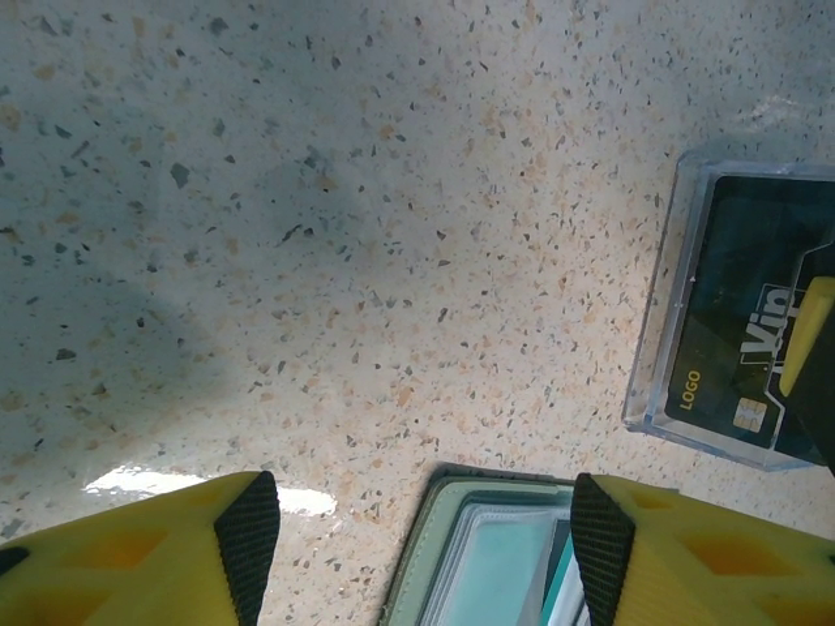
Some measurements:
> From where this photo was taken, how far away is the dark card at (770, 326)?
170 mm
> which way to nudge the arm for the dark card at (770, 326), left or right
right
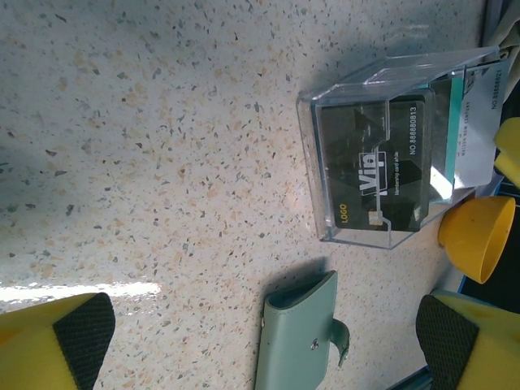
> From where this photo was taken, how far away is the yellow cup at (478, 236)?
354 mm
> which way to nudge the arm for the yellow cup at (478, 236), left or right
right
